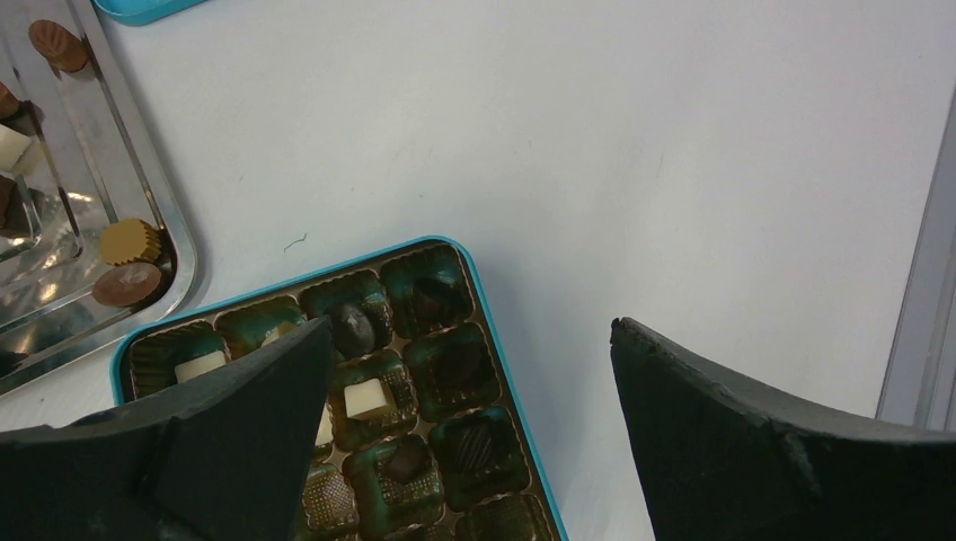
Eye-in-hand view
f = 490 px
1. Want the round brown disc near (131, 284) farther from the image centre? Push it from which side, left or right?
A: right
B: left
A: right
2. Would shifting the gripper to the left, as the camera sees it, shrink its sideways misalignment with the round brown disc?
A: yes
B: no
A: yes
